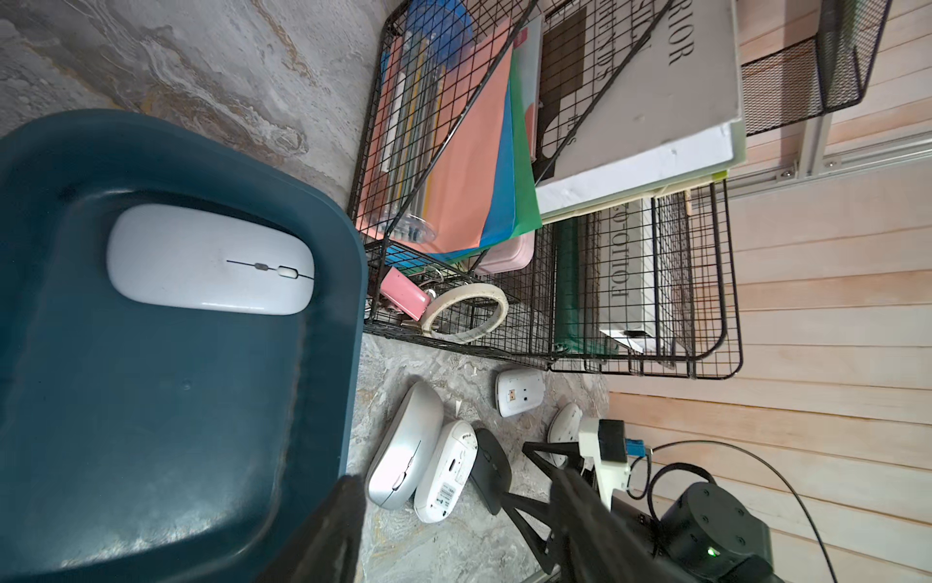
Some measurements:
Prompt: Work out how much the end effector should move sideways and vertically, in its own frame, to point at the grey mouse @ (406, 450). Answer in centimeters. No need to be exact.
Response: 5 centimeters left; 16 centimeters down

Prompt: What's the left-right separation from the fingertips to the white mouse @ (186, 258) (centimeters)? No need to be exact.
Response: 16 centimeters left

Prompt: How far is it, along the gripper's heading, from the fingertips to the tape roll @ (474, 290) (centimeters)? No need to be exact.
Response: 21 centimeters

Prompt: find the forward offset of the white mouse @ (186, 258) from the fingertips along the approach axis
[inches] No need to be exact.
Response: 5 inches

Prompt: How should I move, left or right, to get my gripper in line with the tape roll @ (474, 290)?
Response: right

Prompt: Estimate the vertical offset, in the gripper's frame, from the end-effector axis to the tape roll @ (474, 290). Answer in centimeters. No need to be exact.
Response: 4 centimeters down

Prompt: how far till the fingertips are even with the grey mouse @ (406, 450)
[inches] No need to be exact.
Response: 6 inches

